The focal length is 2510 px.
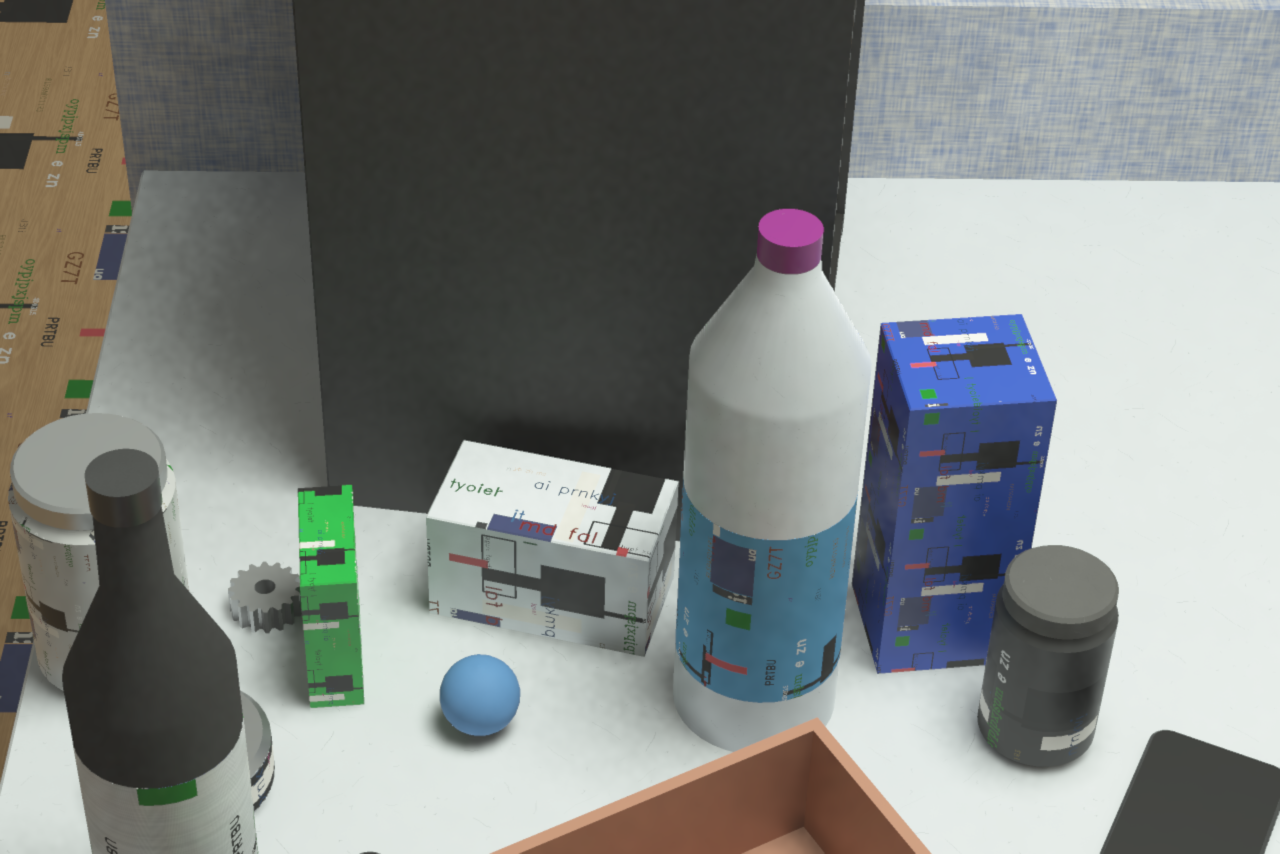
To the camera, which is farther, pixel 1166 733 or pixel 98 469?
pixel 1166 733

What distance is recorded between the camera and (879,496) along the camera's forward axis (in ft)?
4.39

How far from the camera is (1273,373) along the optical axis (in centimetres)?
158.5

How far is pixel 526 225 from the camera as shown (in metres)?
1.32

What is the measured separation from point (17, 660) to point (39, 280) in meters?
0.63

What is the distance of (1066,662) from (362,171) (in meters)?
0.44

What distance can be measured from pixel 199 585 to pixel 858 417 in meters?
0.42

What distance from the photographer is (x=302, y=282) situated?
1.63 m

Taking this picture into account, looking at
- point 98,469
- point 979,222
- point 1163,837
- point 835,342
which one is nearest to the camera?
point 98,469

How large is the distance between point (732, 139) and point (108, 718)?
43.1cm

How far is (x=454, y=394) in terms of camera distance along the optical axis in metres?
1.40

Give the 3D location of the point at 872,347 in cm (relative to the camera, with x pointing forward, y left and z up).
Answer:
(159.5, -14.8, 5.1)

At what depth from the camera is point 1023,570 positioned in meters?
1.28

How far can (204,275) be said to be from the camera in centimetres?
163.4

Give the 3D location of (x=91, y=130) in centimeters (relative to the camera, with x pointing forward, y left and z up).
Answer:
(319.3, 69.8, 37.7)

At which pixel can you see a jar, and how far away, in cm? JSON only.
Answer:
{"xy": [1048, 655], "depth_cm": 126.6}

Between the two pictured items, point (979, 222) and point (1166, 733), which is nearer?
point (1166, 733)

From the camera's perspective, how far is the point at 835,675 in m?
1.33
